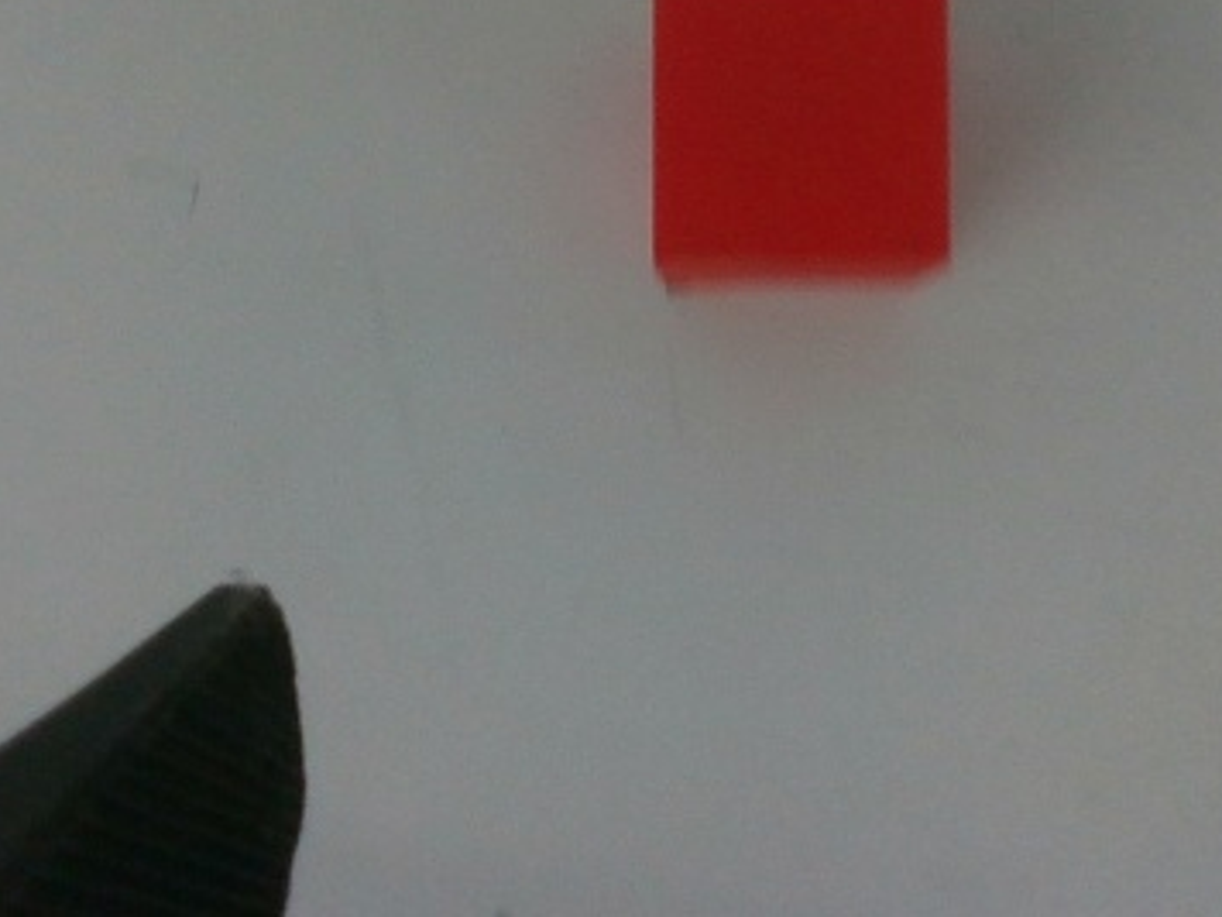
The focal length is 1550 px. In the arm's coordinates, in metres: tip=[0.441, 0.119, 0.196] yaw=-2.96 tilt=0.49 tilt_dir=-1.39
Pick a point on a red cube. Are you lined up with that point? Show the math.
Red cube: at (801, 46)
Spot straight below the gripper: (711, 602)
Gap right in the image ≈ 0.014 m
Gap up in the image ≈ 0.092 m
Image right, in the arm's axes = (cos(yaw), sin(yaw)) = (cos(-2.96), sin(-2.96)) = (-0.984, -0.181)
Image up, in the arm's axes = (-sin(yaw), cos(yaw)) = (0.181, -0.984)
Move = gap right × image right + gap up × image up = 0.014 × (-0.984, -0.181) + 0.092 × (0.181, -0.984) = (0.003, -0.093) m
Target = tip + move = (0.441, 0.119) + (0.003, -0.093) = (0.444, 0.026) m
Distance to move = √(0.003² + (-0.093)²) = 0.093 m
Lined up (within 0.02 m)? 0.093 ≥ 0.02, so no
